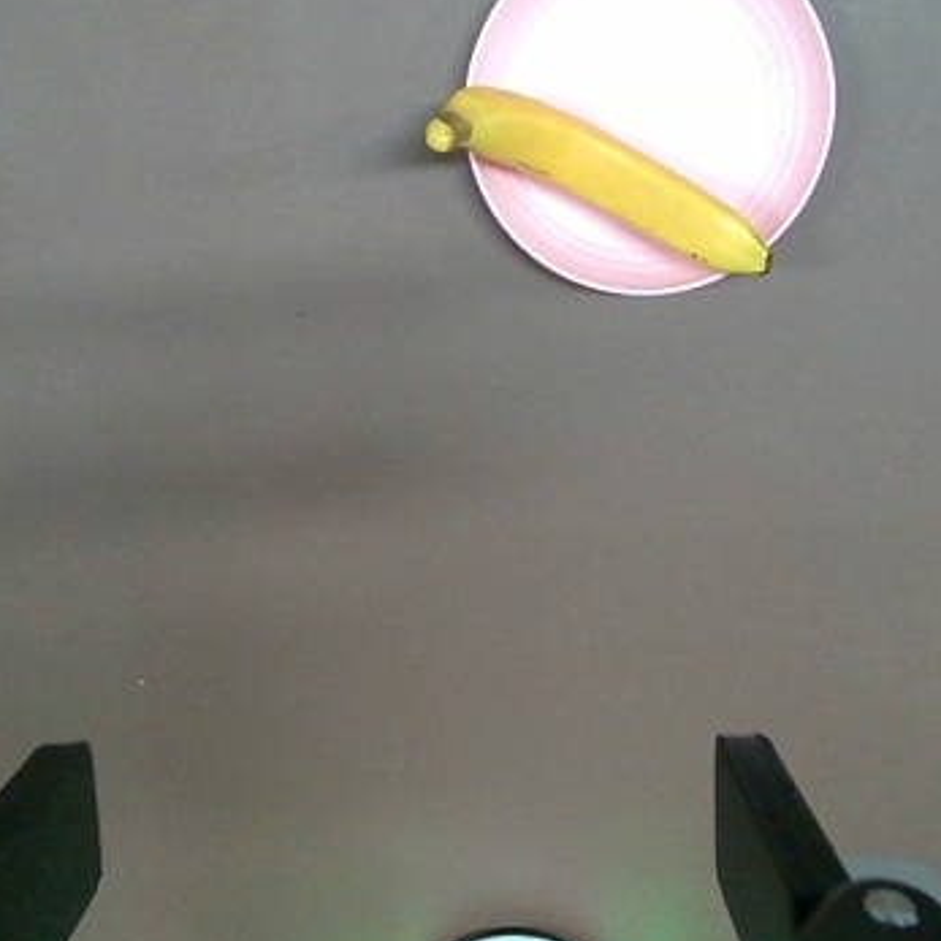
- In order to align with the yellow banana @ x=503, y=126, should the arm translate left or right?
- Right
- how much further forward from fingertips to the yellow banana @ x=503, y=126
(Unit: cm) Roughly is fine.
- 40 cm
